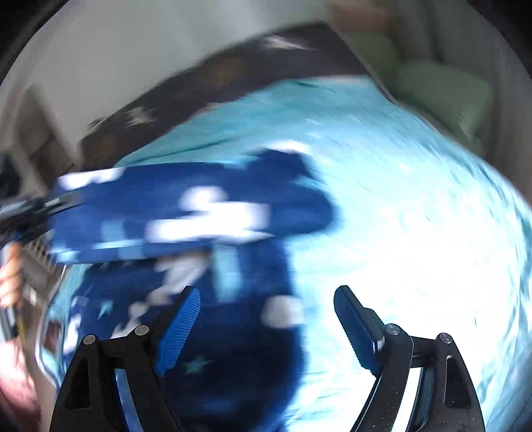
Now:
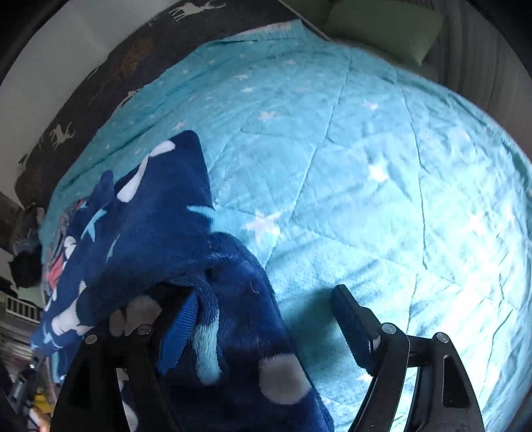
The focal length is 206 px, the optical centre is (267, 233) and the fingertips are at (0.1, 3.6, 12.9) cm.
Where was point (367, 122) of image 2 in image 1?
[395, 178]
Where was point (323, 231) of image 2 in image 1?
[346, 244]
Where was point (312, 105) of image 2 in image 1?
[358, 158]
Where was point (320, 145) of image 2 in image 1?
[355, 188]
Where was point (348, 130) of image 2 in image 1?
[380, 182]
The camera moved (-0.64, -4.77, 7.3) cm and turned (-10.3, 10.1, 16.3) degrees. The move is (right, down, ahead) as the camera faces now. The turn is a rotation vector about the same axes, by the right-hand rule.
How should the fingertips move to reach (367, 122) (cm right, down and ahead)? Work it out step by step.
Match in image 1: (395, 178)
Lens distortion: too large to triangulate
Depth ≈ 18.7 cm
Right of the camera ≈ 11.3 cm
Down from the camera ≈ -12.6 cm
Offset = (right, down, depth) − fingertips = (11.3, -12.6, 18.7) − (0.1, 3.6, 12.9) = (11.2, -16.2, 5.8) cm
Would closing now pinch that exact spot? no
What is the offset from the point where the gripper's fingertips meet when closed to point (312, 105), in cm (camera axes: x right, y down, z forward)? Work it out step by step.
Match in image 1: (358, 158)
Lens distortion: too large to triangulate
Depth ≈ 22.2 cm
Right of the camera ≈ 5.7 cm
Down from the camera ≈ -16.4 cm
Offset = (right, down, depth) − fingertips = (5.7, -16.4, 22.2) − (0.1, 3.6, 12.9) = (5.6, -20.0, 9.3) cm
Would closing now pinch that exact spot? no
